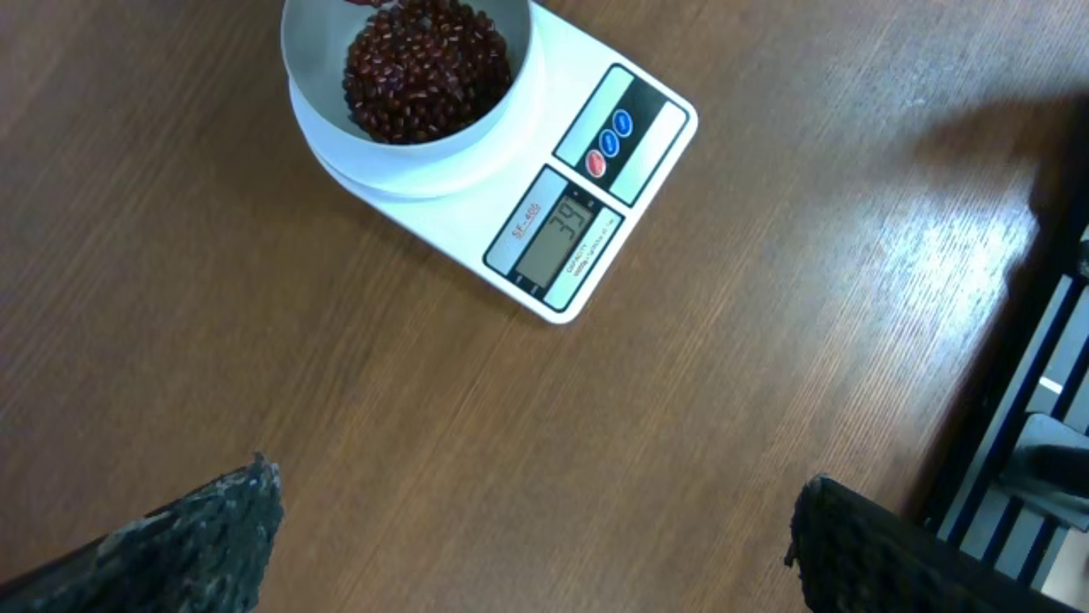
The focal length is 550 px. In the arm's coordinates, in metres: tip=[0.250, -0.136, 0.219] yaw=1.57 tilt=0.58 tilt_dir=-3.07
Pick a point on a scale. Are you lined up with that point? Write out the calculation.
Scale: pixel (569, 164)
Where the gripper would land: (561, 413)
Error right in the picture ~ 0.004 m
Error up in the picture ~ 0.142 m
Picture right, in the arm's axes = (cos(yaw), sin(yaw)) = (cos(1.57), sin(1.57)) = (0.001, 1.000)
Picture up, in the arm's axes = (-sin(yaw), cos(yaw)) = (-1.000, 0.001)
Move = error right * picture right + error up * picture up = 0.004 * (0.001, 1.000) + 0.142 * (-1.000, 0.001) = (-0.142, 0.004) m
Target = tip + move = (0.250, -0.136) + (-0.142, 0.004) = (0.108, -0.132) m
Length of the move = sqrt((-0.142)**2 + 0.004**2) = 0.142 m
Lined up (within 0.02 m)? 0.142 >= 0.02, so no
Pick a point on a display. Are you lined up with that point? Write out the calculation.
Display: pixel (569, 220)
Where the gripper would land: (561, 413)
Error right in the picture ~ 0.004 m
Error up in the picture ~ 0.110 m
Picture right, in the arm's axes = (cos(yaw), sin(yaw)) = (cos(1.57), sin(1.57)) = (0.001, 1.000)
Picture up, in the arm's axes = (-sin(yaw), cos(yaw)) = (-1.000, 0.001)
Move = error right * picture right + error up * picture up = 0.004 * (0.001, 1.000) + 0.110 * (-1.000, 0.001) = (-0.110, 0.004) m
Target = tip + move = (0.250, -0.136) + (-0.110, 0.004) = (0.140, -0.132) m
Length of the move = sqrt((-0.110)**2 + 0.004**2) = 0.110 m
Lined up (within 0.02 m)? 0.110 >= 0.02, so no
